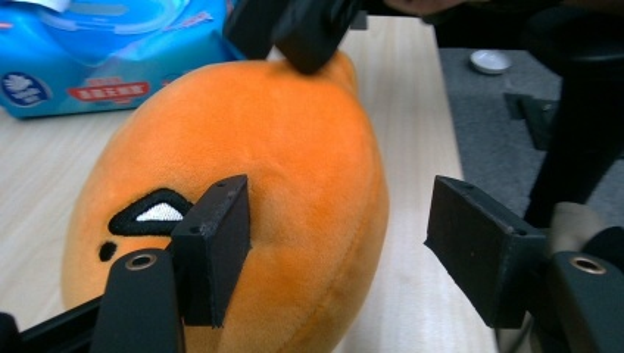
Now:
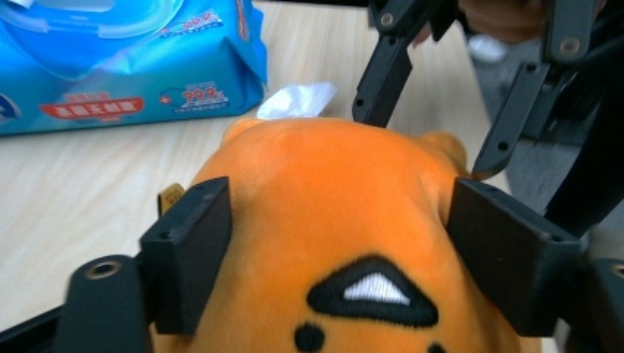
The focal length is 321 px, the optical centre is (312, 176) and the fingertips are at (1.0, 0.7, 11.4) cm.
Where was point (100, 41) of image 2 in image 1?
[116, 37]
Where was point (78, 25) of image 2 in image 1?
[99, 25]
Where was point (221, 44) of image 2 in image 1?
[211, 36]
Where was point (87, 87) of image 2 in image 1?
[104, 72]
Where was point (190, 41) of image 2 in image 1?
[186, 34]
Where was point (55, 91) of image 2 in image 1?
[79, 77]
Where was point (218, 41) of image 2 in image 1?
[208, 33]
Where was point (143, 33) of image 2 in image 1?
[150, 30]
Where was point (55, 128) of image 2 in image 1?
[78, 110]
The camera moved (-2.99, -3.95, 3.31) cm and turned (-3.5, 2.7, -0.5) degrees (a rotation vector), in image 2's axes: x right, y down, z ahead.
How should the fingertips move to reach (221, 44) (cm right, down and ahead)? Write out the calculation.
Same point in image 1: (211, 36)
Lens distortion: small
With the camera's turn undone = (211, 36) rotated by (3.5, -2.7, 0.5) degrees = (192, 8)
Parallax in y = 8 - 44 = -36 px
Pixels from centre = 8 - 176 = -168 px
Depth = (focal length × move down - pixels from centre × move ahead) / parallax = (321 × (-3.95) - (-168) × 3.31) / (-36) = (-1267.95 - (-556.08)) / (-36) = -711.87 / (-36) = 19.8 cm
Right of the camera = (x - centre x) × depth / focal length = (221 - 312) × 19.8 / 321 = -5.6 cm
Down from the camera = (y - centre y) × depth / focal length = (44 - 176) × 19.8 / 321 = -8.1 cm
Offset = (right, down, depth) - fingertips = (-5.6, -8.1, 19.8) - (1.0, 0.7, 11.4) = (-6.6, -8.8, 8.4) cm
If I closed now, would that point be between the fingertips? no
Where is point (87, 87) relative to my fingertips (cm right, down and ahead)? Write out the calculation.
Same point in image 1: (104, 72)
Lens distortion: small
With the camera's turn undone = (104, 72) rotated by (3.5, -2.7, 0.5) degrees = (78, 44)
Parallax in y = 44 - 87 = -43 px
Pixels from centre = 44 - 176 = -132 px
Depth = (focal length × move down - pixels from centre × move ahead) / parallax = (321 × (-3.95) - (-132) × 3.31) / (-43) = (-1267.95 - (-436.92)) / (-43) = -831.03 / (-43) = 19.3 cm
Right of the camera ≈ -13.6 cm
Down from the camera ≈ -5.5 cm
Offset = (right, down, depth) - fingertips = (-13.6, -5.5, 19.3) - (1.0, 0.7, 11.4) = (-14.6, -6.2, 7.9) cm
If I closed now, would that point be between the fingertips? no
